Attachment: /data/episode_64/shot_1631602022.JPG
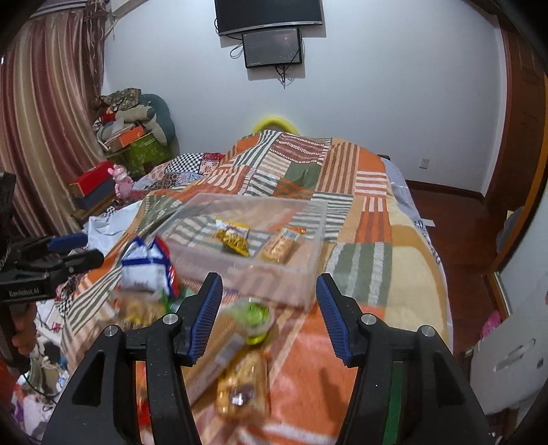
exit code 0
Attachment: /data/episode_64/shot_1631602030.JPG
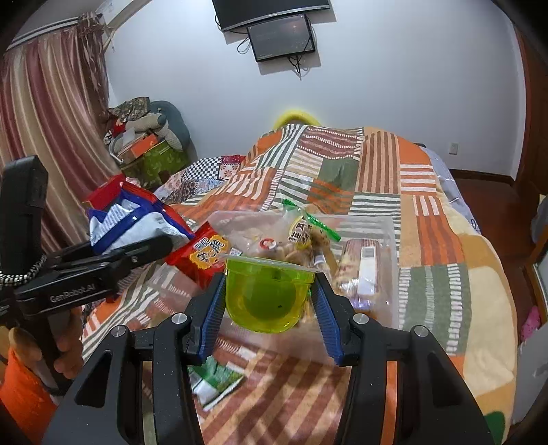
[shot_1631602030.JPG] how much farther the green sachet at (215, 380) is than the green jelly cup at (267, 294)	4.8 centimetres
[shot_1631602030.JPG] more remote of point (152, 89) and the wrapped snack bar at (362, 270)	point (152, 89)
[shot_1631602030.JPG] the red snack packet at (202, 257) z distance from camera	25.5 centimetres
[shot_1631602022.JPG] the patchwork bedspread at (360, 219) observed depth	44.4 centimetres
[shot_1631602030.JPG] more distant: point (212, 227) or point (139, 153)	point (139, 153)
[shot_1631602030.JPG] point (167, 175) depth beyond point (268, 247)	101.3 centimetres
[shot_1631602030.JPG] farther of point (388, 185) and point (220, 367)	point (388, 185)
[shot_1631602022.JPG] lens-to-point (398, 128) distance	127.7 centimetres
